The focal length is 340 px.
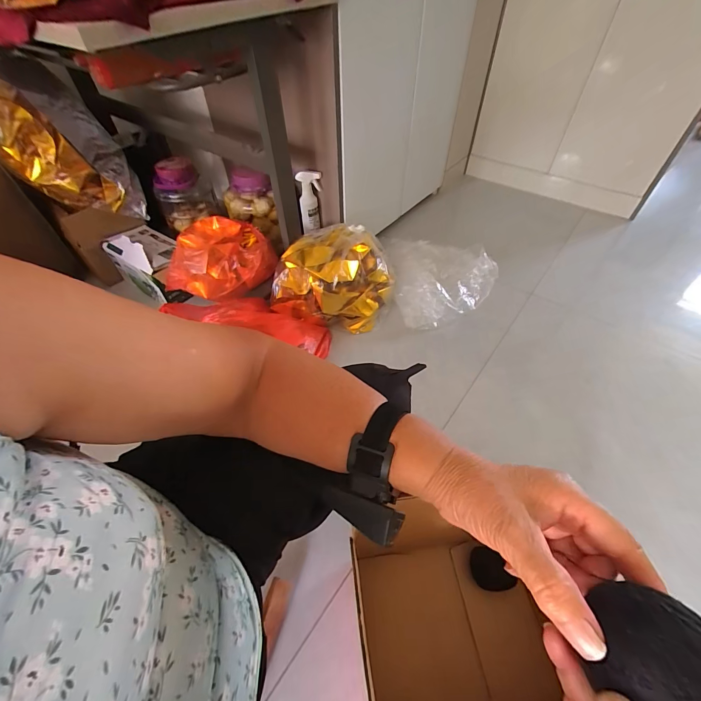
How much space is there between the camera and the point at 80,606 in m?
0.162

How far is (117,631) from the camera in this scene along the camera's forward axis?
0.563 feet

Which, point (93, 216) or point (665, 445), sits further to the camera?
point (93, 216)

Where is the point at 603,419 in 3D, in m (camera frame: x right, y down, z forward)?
(0.670, 0.181, 0.899)

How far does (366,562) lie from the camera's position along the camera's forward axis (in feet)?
2.190

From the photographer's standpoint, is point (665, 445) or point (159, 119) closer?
point (665, 445)

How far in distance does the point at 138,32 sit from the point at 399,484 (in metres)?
0.673

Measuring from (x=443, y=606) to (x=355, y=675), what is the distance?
18.5cm

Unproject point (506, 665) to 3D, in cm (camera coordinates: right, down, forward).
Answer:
(24.8, 50.2, 54.2)

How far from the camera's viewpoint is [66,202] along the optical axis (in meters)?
1.019

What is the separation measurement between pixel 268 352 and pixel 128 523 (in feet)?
0.531

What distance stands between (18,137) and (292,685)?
133.4cm

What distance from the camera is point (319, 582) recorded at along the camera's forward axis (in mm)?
647

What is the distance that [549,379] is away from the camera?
38.66 inches

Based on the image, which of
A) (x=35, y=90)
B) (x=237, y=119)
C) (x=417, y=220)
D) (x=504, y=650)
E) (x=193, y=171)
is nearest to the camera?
(x=504, y=650)

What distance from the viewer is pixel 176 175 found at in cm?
104.1

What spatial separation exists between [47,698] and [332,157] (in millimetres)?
1157

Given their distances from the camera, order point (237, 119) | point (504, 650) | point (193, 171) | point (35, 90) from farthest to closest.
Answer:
point (237, 119) > point (193, 171) > point (35, 90) > point (504, 650)

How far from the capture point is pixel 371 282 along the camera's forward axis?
39.82 inches

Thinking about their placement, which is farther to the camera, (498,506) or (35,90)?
(35,90)

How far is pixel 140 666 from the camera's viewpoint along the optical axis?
0.183m

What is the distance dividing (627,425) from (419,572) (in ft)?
2.187

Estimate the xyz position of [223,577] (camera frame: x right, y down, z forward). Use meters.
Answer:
(-0.115, 0.207, 0.309)
